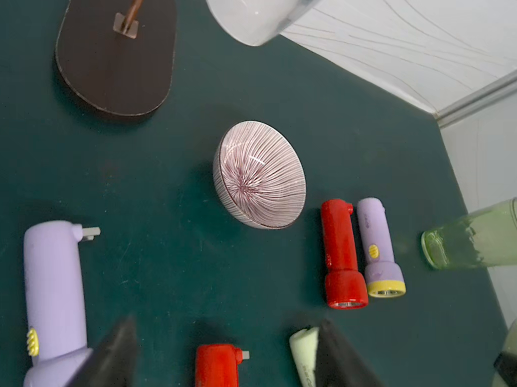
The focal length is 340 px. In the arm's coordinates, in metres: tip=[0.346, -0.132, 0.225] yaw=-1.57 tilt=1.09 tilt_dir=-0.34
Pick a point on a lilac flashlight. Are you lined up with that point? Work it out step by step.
Lilac flashlight: at (58, 348)
Going straight down, the gripper lands at: (87, 353)
Gap right in the picture ≈ -0.019 m
Gap up in the picture ≈ 0.003 m
Picture right, in the arm's axes = (cos(yaw), sin(yaw)) = (cos(-1.57), sin(-1.57)) = (0.001, -1.000)
Picture up, in the arm's axes = (-sin(yaw), cos(yaw)) = (1.000, 0.001)
Move = gap right * picture right + gap up * picture up = -0.019 * (0.001, -1.000) + 0.003 * (1.000, 0.001) = (0.003, 0.019) m
New position = tip + move = (0.346, -0.132) + (0.003, 0.019) = (0.349, -0.113) m
Distance to move = sqrt(0.003^2 + 0.019^2) = 0.019 m
Lined up (within 0.02 m)? 0.019 < 0.02, so yes
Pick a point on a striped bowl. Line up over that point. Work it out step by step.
Striped bowl: at (257, 168)
Going straight down, the gripper lands at: (87, 353)
Gap right in the picture ≈ 0.159 m
Gap up in the picture ≈ 0.179 m
Picture right, in the arm's axes = (cos(yaw), sin(yaw)) = (cos(-1.57), sin(-1.57)) = (0.001, -1.000)
Picture up, in the arm's axes = (-sin(yaw), cos(yaw)) = (1.000, 0.001)
Move = gap right * picture right + gap up * picture up = 0.159 * (0.001, -1.000) + 0.179 * (1.000, 0.001) = (0.179, -0.159) m
New position = tip + move = (0.346, -0.132) + (0.179, -0.159) = (0.525, -0.291) m
Distance to move = sqrt(0.179^2 + (-0.159)^2) = 0.239 m
Lined up before moving (within 0.02 m)? 0.239 >= 0.02, so no
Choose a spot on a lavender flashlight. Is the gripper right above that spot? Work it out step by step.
Lavender flashlight: at (383, 273)
Going straight down, the gripper lands at: (87, 353)
Gap right in the picture ≈ 0.339 m
Gap up in the picture ≈ 0.083 m
Picture right, in the arm's axes = (cos(yaw), sin(yaw)) = (cos(-1.57), sin(-1.57)) = (0.001, -1.000)
Picture up, in the arm's axes = (-sin(yaw), cos(yaw)) = (1.000, 0.001)
Move = gap right * picture right + gap up * picture up = 0.339 * (0.001, -1.000) + 0.083 * (1.000, 0.001) = (0.083, -0.339) m
New position = tip + move = (0.346, -0.132) + (0.083, -0.339) = (0.429, -0.471) m
Distance to move = sqrt(0.083^2 + (-0.339)^2) = 0.349 m
Lined up (within 0.02 m)? 0.349 >= 0.02, so no
